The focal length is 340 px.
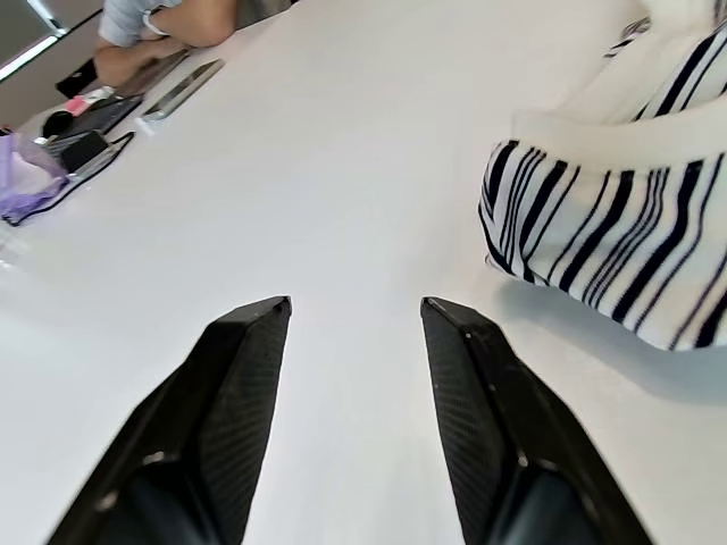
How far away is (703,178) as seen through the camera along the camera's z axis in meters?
0.106

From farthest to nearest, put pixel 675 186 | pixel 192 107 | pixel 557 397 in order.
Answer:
pixel 192 107, pixel 675 186, pixel 557 397

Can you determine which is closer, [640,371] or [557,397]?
[557,397]

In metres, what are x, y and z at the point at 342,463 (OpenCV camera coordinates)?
(-0.010, 0.068, 0.137)

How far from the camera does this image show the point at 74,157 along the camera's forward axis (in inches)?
22.15

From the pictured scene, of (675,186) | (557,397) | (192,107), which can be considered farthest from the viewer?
(192,107)

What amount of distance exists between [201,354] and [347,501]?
95 millimetres

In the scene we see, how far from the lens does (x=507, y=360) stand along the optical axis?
0.215ft

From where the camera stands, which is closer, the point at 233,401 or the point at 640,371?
the point at 233,401

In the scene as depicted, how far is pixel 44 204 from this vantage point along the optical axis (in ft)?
1.702

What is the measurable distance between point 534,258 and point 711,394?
72mm

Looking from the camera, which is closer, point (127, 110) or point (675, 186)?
point (675, 186)

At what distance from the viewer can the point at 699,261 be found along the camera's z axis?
10.7 centimetres

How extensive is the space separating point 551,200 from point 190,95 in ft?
2.071

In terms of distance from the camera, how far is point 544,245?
0.132 metres

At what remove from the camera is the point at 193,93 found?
556 millimetres

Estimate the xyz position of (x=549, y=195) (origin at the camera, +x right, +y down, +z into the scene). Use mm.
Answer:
(67, -36, 128)

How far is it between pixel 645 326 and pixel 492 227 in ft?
0.209

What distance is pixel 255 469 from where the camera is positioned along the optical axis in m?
0.074

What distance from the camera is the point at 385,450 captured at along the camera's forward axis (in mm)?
135

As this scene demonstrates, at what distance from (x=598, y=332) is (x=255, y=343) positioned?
131 millimetres

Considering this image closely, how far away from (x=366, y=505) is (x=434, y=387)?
0.221ft

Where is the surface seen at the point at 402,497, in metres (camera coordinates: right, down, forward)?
(0.013, 0.074, 0.124)
